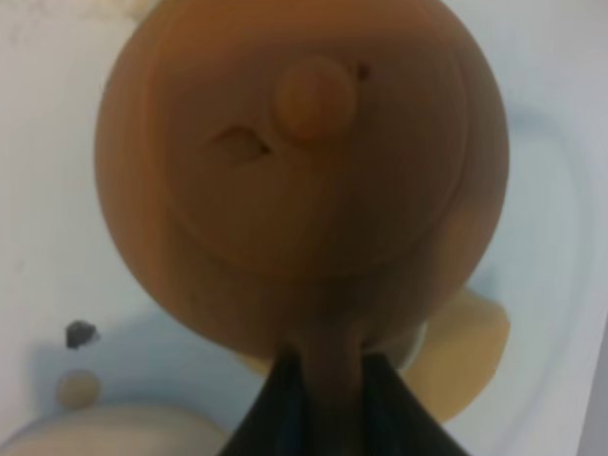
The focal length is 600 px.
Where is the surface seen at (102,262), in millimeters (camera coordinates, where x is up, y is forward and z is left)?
(-11, 195, 65)

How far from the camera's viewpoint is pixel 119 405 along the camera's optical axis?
20.5 cm

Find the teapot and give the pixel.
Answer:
[306, 158]

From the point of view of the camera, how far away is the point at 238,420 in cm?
23.4

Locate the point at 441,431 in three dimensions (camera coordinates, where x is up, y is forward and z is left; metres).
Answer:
(-0.030, 0.088, -0.020)

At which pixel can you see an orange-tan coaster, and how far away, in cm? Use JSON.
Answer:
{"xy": [473, 350], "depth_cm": 27.7}

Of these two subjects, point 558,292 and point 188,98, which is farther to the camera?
point 558,292

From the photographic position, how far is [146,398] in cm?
21.3

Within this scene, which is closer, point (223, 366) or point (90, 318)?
point (90, 318)

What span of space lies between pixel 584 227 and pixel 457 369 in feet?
0.336

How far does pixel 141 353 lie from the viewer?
0.685ft

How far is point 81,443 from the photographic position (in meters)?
0.199

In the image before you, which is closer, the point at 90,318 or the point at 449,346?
the point at 90,318

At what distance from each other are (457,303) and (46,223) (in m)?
0.171

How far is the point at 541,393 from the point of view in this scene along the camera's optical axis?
31.9cm

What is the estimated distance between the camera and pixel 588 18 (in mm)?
270

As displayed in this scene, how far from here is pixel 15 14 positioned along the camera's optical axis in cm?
16.8

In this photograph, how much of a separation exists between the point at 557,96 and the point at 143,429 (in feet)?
0.741

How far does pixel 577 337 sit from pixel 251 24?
0.276 m
